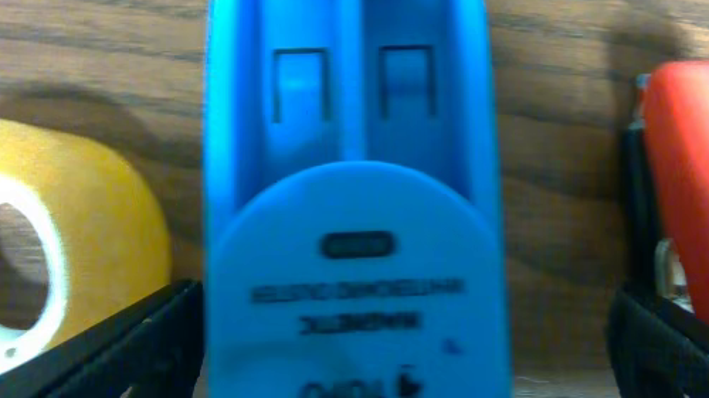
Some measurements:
<question>which one closer to gripper, the blue magnetic whiteboard duster at (355, 275) or the yellow tape roll at (34, 169)?</question>
<answer>The blue magnetic whiteboard duster</answer>
